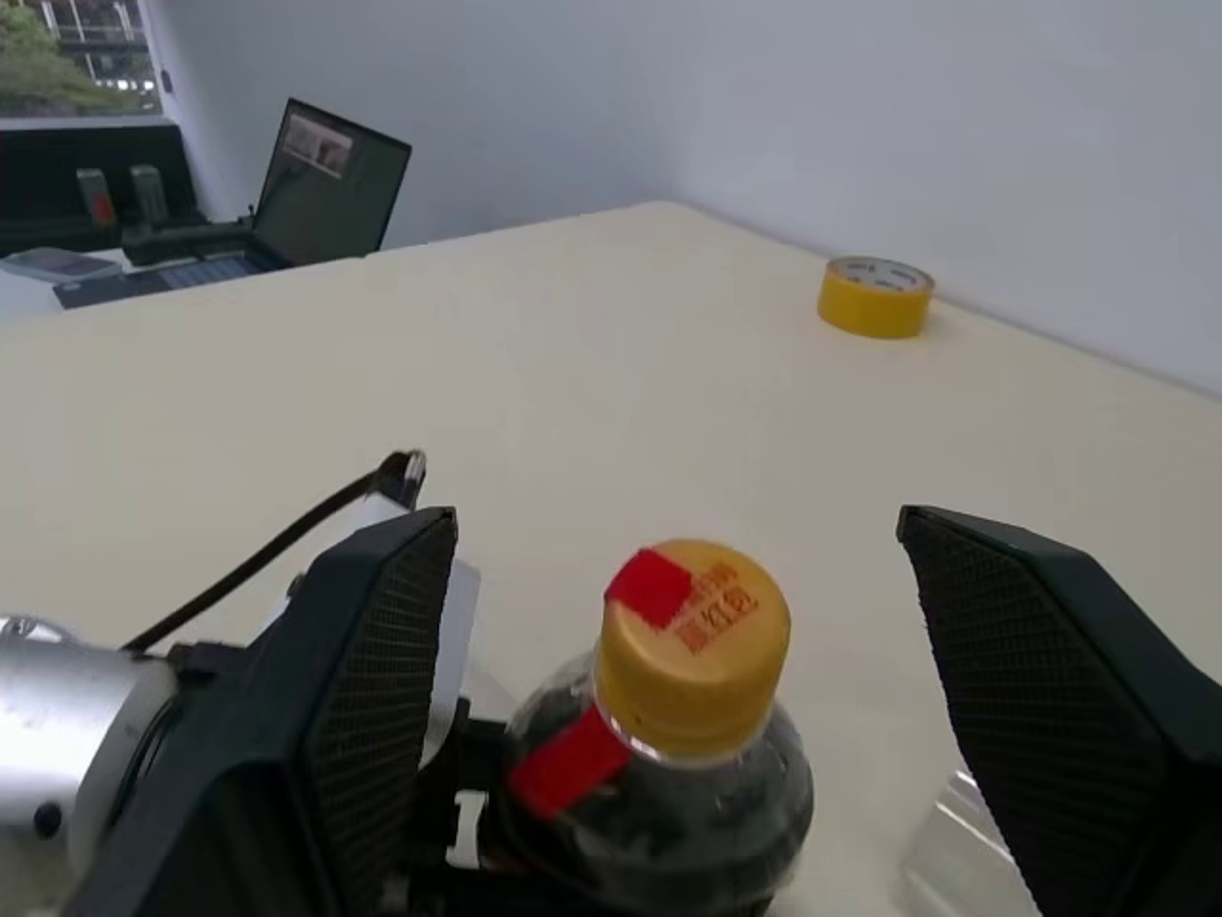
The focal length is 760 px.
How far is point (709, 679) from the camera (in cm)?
10.9
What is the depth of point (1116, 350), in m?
0.56
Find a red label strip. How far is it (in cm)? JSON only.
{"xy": [652, 583], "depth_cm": 11.8}
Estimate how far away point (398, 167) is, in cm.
77.9
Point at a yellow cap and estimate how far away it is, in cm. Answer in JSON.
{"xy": [690, 682], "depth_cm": 10.9}
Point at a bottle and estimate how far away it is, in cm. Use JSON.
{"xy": [655, 788], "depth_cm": 13.0}
